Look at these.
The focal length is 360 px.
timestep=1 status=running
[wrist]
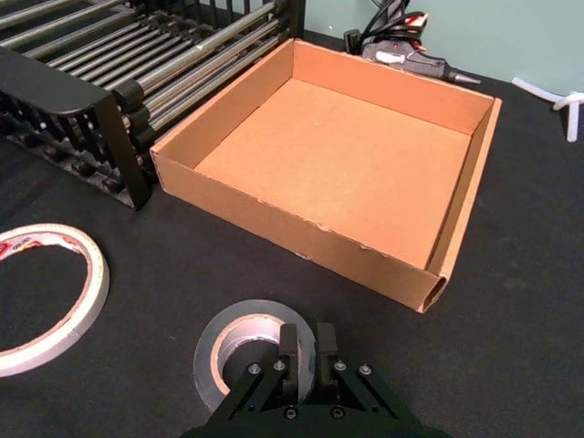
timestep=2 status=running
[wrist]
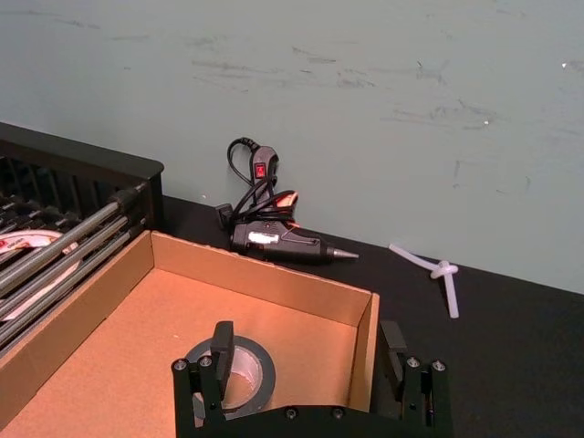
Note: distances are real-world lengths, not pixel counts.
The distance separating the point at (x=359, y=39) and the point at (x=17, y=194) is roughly 0.364 m.
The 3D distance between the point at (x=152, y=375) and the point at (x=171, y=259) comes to 0.105 m.
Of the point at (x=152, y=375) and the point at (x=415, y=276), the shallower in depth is the point at (x=152, y=375).
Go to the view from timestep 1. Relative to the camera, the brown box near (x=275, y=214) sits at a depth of 0.218 m.
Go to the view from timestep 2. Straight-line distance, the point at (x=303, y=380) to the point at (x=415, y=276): 0.171 m.
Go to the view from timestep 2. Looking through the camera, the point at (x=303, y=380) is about 0.252 m away.
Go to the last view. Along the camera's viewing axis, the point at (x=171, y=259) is 0.317 m out.
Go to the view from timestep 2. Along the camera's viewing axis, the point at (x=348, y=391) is 0.248 m out.
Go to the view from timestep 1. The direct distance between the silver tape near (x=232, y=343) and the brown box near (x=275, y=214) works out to 0.077 m.
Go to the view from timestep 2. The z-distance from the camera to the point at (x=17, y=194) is 0.363 m.
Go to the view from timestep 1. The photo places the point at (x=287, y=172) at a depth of 0.285 m.
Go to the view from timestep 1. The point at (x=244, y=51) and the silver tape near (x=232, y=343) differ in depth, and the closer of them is the silver tape near (x=232, y=343).
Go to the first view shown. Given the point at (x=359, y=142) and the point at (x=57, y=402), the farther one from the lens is the point at (x=359, y=142).
